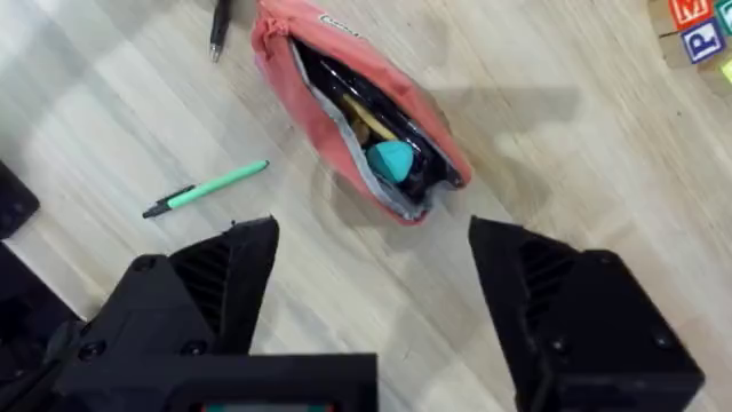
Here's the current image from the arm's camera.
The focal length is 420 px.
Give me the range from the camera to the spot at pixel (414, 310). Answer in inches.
Roughly 17.8 in.
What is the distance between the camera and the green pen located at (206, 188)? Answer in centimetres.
Maybe 42.6 cm.
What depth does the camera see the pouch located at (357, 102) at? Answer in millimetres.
It's 375 mm away.
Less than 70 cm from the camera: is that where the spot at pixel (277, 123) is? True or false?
True.
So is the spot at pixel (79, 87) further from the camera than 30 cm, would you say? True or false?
True.
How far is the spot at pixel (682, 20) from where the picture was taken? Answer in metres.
About 0.342 m.
